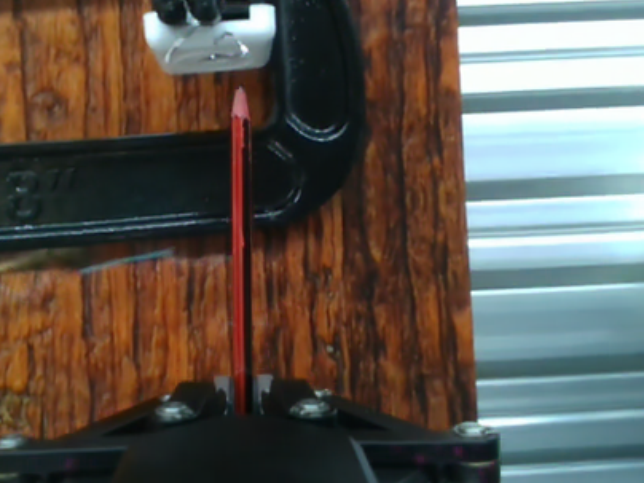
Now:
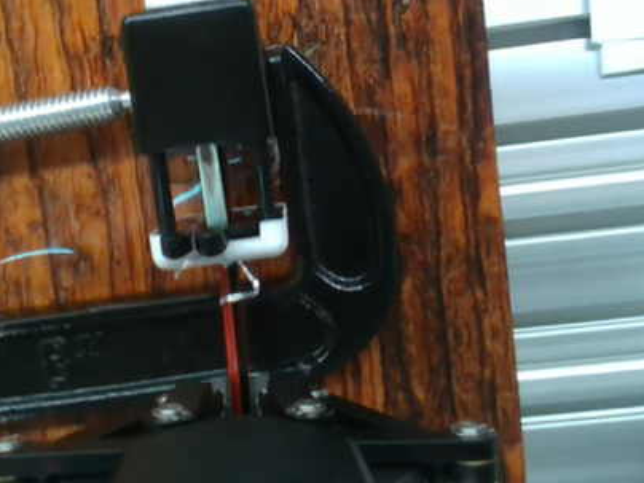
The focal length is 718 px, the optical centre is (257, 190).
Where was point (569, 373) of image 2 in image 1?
[514, 242]
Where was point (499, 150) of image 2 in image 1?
[460, 30]
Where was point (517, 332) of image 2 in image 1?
[468, 200]
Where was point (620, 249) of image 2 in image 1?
[562, 128]
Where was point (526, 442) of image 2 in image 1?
[472, 307]
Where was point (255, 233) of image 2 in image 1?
[245, 16]
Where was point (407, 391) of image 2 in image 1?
[364, 251]
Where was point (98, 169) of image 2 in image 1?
[81, 17]
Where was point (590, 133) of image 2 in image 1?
[539, 20]
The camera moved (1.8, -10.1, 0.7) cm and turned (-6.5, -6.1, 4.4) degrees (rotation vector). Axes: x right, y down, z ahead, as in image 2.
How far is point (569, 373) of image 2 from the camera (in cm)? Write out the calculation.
In image 1: (514, 242)
Lens distortion: small
With the camera's turn undone = (514, 242) rotated by (6.5, 6.1, -4.4) degrees = (604, 137)
Disparity in y = 137 - 373 = -236 px
Pixels from centre = 137 - 190 = -53 px
Depth = (focal length * move down - pixels from centre * move ahead) / disparity = (718 * (-10.1) - (-53) * 0.7) / (-236) = (-7251.8 - (-37.1)) / (-236) = -7214.7 / (-236) = 30.6 cm
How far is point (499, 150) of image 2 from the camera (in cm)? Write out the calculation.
In image 1: (460, 30)
Lens distortion: small
With the camera's turn undone = (460, 30) rotated by (6.5, 6.1, -4.4) degrees = (537, -85)
Disparity in y = -85 - 150 = -235 px
Pixels from centre = -85 - 190 = -275 px
Depth = (focal length * move down - pixels from centre * move ahead) / disparity = (718 * (-10.1) - (-275) * 0.7) / (-235) = (-7251.8 - (-192.5)) / (-235) = -7059.3 / (-235) = 30.0 cm
